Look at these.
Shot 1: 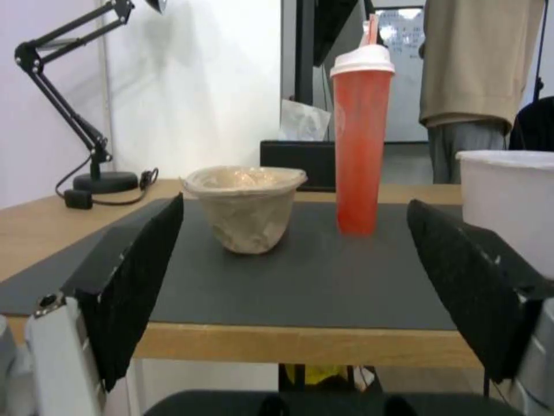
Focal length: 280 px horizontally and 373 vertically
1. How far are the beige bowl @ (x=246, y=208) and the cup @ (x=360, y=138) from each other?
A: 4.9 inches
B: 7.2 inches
B
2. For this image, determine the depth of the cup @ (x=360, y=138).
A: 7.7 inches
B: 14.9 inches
B
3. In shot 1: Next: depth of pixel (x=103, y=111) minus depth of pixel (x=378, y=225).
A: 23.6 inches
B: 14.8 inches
B
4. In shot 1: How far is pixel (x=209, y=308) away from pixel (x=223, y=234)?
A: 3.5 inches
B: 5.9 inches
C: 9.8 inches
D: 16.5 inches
A
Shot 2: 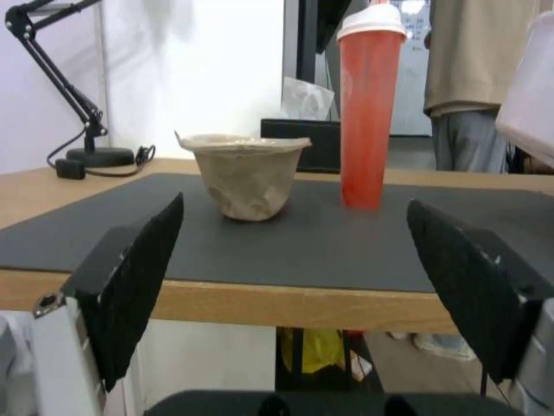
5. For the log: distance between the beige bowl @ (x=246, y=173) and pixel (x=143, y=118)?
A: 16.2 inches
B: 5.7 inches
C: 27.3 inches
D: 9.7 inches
C
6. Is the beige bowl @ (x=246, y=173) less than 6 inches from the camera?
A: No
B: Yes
A
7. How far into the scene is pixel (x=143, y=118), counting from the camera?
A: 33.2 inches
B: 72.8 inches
A
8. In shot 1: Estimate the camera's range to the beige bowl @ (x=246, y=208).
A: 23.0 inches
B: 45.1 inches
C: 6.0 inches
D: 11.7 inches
D
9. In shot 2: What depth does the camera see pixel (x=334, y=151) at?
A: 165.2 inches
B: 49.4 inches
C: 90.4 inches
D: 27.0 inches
D
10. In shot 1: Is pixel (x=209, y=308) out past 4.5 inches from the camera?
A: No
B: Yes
B
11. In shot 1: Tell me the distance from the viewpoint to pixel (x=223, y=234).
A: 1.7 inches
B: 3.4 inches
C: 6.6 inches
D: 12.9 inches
D
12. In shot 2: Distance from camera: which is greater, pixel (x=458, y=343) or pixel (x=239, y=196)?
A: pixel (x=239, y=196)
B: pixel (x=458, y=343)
B
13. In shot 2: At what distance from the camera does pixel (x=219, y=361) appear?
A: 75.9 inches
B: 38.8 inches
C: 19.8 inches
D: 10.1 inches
B
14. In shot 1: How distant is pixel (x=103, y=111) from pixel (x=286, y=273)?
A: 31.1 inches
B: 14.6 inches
A
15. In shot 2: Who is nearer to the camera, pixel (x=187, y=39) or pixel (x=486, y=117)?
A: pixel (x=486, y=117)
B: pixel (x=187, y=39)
B
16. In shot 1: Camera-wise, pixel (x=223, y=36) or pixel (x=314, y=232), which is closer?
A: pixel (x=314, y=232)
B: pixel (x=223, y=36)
A
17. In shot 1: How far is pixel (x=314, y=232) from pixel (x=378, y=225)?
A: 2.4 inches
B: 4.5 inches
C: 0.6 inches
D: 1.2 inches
B
